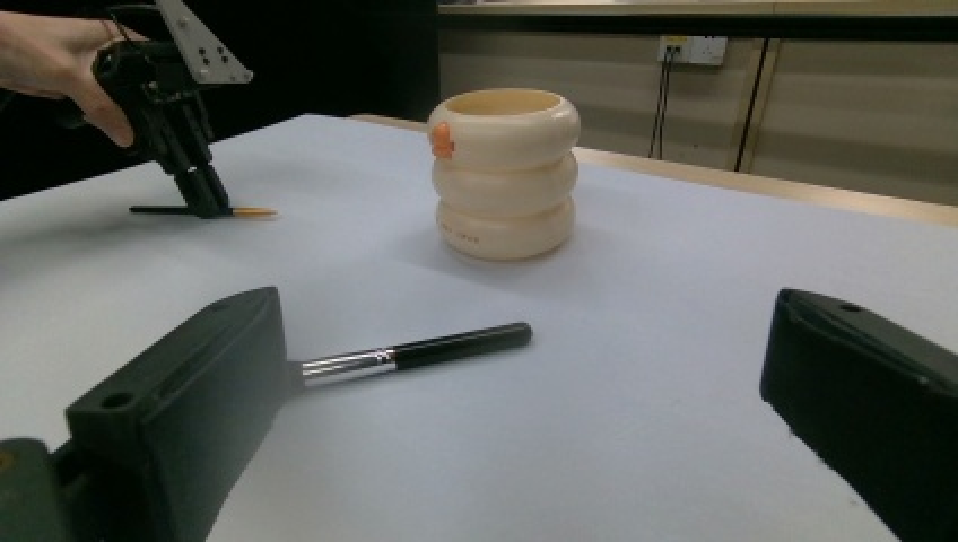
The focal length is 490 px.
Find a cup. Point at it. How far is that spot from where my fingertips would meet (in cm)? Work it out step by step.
Where the fingertips would meet: at (516, 307), depth ≈ 11.2 cm
Cup: at (504, 129), depth ≈ 29.3 cm
Forward = object depth − fingertip depth = 29.3 − 11.2 = 18.1 cm
Right of the fingertips ≈ 0.8 cm
Down from the fingertips ≈ -9.3 cm
Distance = √(forward² + right² + down²) = √(18.1² + 0.8² + (-9.3)²) = 20.4 cm
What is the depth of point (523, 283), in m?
0.321
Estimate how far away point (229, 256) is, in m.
0.369
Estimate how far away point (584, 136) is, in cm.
161.9
